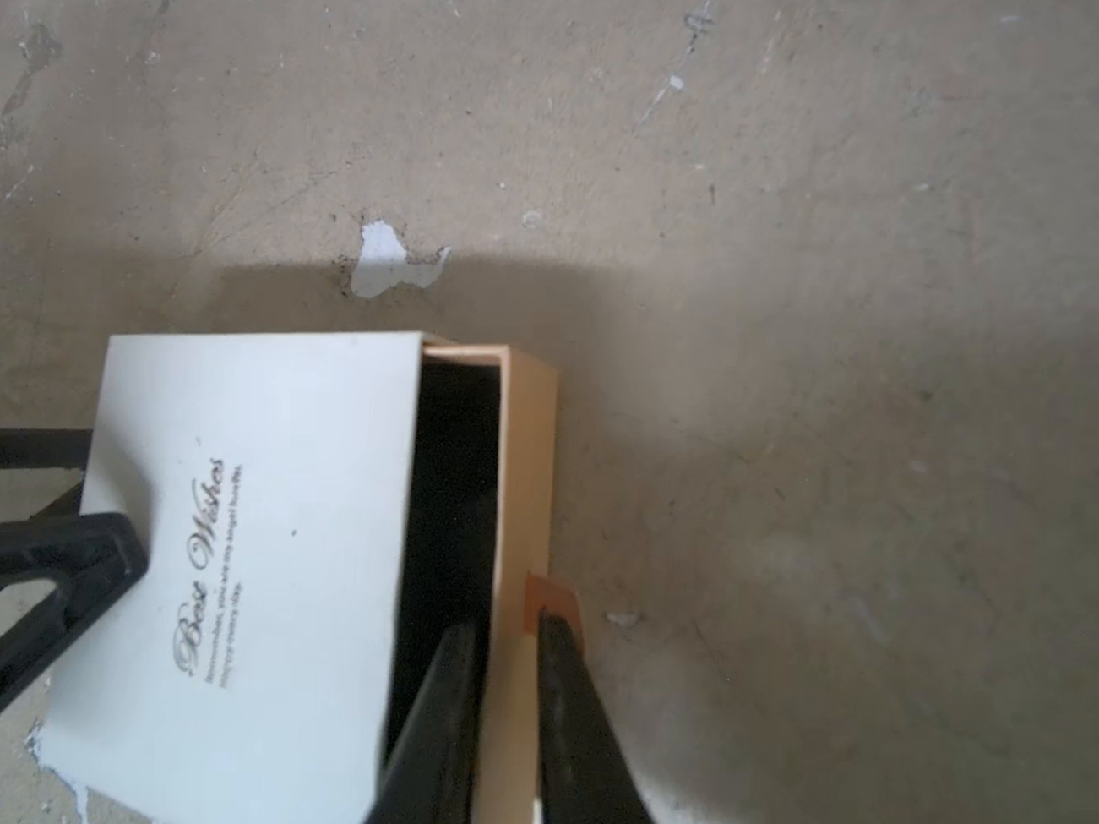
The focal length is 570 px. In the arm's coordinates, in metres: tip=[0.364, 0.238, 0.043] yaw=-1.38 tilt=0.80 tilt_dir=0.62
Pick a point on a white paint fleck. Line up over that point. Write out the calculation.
White paint fleck: pixel (384, 267)
Where the gripper would land: (506, 656)
Error right in the image ≈ -0.049 m
Error up in the image ≈ 0.080 m
Image right, in the arm's axes = (cos(yaw), sin(yaw)) = (cos(-1.38), sin(-1.38)) = (0.190, -0.982)
Image up, in the arm's axes = (-sin(yaw), cos(yaw)) = (0.982, 0.190)
Move = error right × image right + error up × image up = -0.049 × (0.190, -0.982) + 0.080 × (0.982, 0.190) = (0.069, 0.063) m
New position = tip + move = (0.364, 0.238) + (0.069, 0.063) = (0.433, 0.301) m
Distance to move = √(0.069² + 0.063²) = 0.093 m
Lined up already (within 0.02 m)? 0.093 ≥ 0.02, so no
